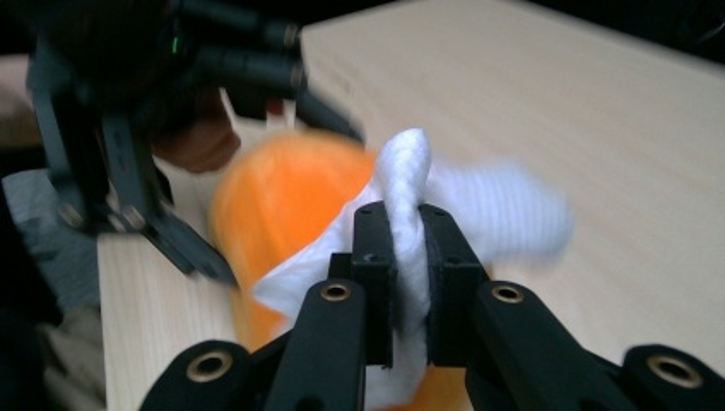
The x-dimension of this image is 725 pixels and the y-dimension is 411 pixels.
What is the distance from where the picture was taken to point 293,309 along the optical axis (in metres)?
0.099

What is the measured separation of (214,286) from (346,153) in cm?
15.8

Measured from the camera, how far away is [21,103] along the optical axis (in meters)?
0.234

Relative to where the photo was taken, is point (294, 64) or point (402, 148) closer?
point (402, 148)

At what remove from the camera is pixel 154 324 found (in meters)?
0.224

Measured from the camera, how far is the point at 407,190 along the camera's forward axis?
0.318ft

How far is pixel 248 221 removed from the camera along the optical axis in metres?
0.117

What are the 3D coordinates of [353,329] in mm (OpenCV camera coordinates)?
(-1, 19, 57)

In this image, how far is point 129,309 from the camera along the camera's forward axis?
0.765 ft

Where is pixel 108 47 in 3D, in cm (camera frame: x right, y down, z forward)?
(-10.2, -6.4, 14.9)

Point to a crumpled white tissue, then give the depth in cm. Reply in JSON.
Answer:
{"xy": [411, 184], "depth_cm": 9.9}

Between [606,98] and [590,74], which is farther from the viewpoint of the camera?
[590,74]

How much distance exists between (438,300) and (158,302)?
22.1cm

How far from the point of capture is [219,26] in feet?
0.562

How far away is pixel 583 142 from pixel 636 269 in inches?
5.22

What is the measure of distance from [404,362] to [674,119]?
1.279 ft

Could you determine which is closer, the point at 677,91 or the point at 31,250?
the point at 677,91

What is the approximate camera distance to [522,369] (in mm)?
49
